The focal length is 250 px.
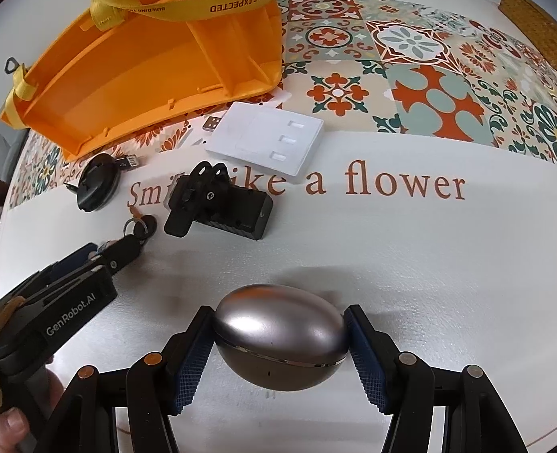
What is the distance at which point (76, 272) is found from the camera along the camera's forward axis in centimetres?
10.5

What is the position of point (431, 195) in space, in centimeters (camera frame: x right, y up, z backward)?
(10.1, 2.2, -14.2)

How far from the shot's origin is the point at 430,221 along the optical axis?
0.452 feet

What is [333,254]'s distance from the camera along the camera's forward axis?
5.74 inches

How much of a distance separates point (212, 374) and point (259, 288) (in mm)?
89

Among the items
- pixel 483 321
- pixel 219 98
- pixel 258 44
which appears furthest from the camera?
pixel 219 98

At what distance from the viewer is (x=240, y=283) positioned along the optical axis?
15.3cm

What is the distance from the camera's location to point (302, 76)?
0.19 metres

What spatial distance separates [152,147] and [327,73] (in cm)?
17.4

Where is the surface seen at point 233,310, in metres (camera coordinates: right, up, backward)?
(-0.018, -0.034, -0.095)

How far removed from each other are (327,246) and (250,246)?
0.160 feet

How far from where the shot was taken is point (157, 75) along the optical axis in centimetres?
16.0

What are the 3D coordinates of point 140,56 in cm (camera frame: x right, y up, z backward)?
(-10.5, 13.4, -13.6)

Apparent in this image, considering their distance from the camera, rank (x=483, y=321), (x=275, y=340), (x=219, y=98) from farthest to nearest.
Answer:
(x=219, y=98), (x=483, y=321), (x=275, y=340)

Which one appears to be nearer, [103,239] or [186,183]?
[186,183]

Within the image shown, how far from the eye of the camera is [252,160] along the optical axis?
0.519 feet

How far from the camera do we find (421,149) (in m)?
0.15

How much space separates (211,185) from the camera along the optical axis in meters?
0.13

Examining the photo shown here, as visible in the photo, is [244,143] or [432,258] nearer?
[432,258]

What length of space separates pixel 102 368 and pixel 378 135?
305 millimetres

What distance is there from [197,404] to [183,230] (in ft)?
0.41

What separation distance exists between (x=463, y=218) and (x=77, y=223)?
0.36m

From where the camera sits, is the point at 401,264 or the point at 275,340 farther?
the point at 401,264
